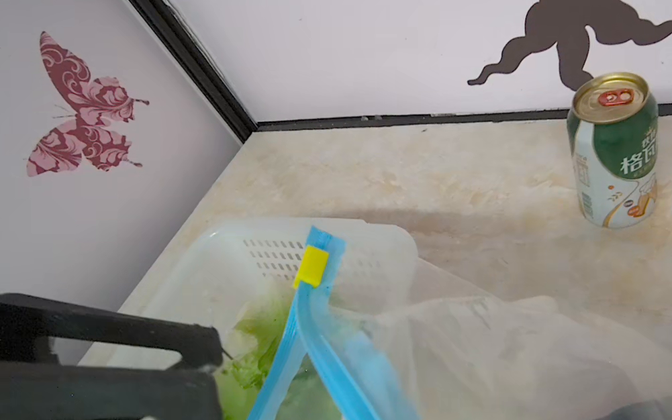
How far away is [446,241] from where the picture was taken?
461 millimetres

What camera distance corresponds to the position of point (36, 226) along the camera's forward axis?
0.693m

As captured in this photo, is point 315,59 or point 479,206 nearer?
point 479,206

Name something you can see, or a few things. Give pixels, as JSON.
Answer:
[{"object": "blue zipper", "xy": [387, 408]}]

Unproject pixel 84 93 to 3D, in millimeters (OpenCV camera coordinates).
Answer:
(-339, -147, 731)

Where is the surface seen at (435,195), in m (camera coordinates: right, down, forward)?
(0.117, -0.015, 0.514)

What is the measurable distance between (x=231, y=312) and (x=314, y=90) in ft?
1.240

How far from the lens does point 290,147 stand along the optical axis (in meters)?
0.749

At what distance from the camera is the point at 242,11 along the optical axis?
0.709m

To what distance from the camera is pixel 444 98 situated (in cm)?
61.8

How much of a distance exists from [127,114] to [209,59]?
0.155 metres

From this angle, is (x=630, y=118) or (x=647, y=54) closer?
(x=630, y=118)

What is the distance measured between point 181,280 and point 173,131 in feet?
1.334

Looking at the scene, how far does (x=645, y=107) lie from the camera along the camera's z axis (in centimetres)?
29.4

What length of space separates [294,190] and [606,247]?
0.427 m

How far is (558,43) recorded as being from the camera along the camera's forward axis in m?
0.486

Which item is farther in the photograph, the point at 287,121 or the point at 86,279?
the point at 287,121

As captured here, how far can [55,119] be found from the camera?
706mm
